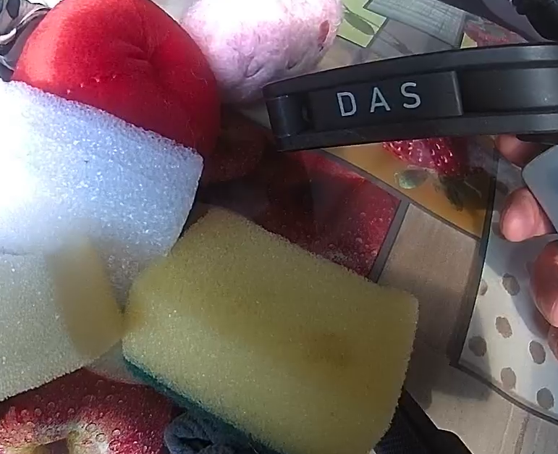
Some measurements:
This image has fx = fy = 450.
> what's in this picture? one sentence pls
A yellow sponge, pale foam pieces, a red plush-looking object and a pink speckled object sit on a fruit-print surface, with a black part marked DAS and some fingers at the right.
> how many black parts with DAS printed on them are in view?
One
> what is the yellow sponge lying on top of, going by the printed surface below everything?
A fruit-print tablecloth
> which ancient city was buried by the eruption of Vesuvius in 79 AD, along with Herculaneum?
Pompeii
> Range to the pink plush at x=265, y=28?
Roughly 136 millimeters.
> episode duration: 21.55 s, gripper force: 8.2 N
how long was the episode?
21.55 s
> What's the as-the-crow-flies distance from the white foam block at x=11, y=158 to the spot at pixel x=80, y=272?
Roughly 26 millimeters.
